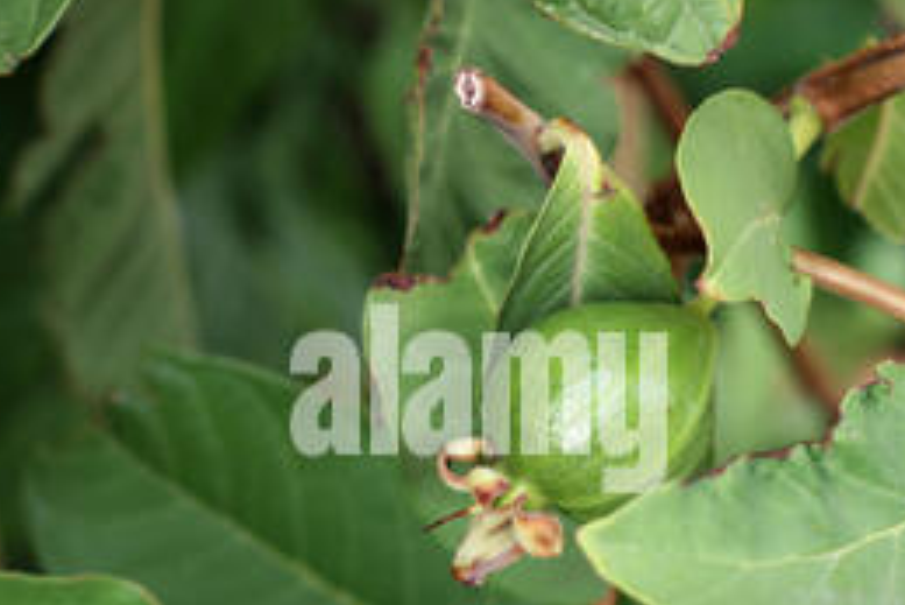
> What size is the young guava fruit along its longest edge (inches)?
1.4 inches
